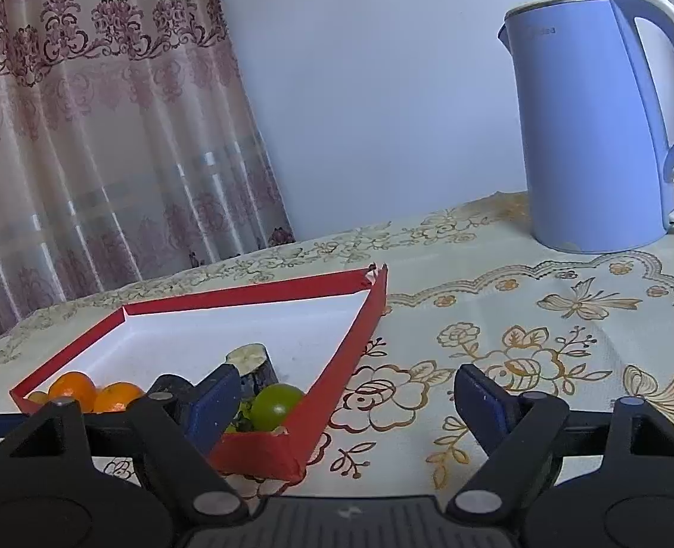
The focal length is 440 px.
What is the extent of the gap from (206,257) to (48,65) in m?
0.703

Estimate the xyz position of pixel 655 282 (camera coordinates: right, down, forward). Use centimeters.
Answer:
(23.9, 0.7, 27.4)

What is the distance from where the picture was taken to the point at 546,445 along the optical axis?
0.230 feet

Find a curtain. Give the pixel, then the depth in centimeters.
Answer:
(24, 106), 82.3 centimeters

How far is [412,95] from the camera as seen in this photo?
101.0 cm

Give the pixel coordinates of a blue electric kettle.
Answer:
(597, 124)

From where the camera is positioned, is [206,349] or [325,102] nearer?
[206,349]

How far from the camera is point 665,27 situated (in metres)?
0.251

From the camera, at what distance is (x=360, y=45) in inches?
40.09

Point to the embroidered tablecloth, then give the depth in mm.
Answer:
(560,334), 265 mm

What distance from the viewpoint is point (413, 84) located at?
995 millimetres

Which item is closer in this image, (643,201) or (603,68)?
(603,68)

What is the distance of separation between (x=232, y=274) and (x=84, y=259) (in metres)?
0.634

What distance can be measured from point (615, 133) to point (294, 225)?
3.813 ft

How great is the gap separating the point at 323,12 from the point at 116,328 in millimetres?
957

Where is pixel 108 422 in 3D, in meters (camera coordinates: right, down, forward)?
(-0.048, 0.031, 0.082)

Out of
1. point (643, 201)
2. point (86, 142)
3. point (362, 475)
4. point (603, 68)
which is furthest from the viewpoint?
point (86, 142)

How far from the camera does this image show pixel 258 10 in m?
1.128

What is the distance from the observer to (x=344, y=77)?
108.6 cm

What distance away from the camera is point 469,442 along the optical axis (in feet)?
0.682
